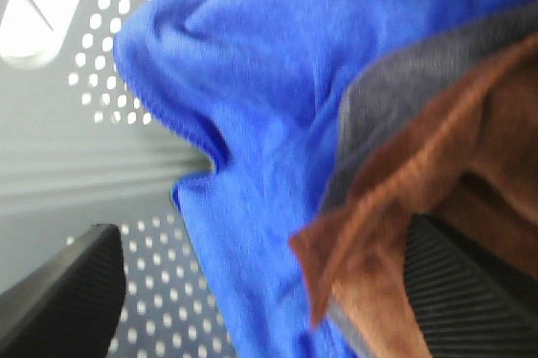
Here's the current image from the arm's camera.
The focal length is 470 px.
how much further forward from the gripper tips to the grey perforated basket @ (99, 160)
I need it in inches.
Approx. 5.3 inches.

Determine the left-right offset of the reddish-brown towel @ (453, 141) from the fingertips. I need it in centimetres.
5.2 centimetres right.

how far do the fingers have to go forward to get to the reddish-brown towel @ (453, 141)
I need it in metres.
Approx. 0.015 metres.

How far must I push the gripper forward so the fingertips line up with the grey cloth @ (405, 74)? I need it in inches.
Approx. 2.6 inches.

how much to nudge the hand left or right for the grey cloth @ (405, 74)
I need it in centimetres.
5.4 centimetres right.

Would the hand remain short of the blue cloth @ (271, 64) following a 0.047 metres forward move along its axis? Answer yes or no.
Yes.

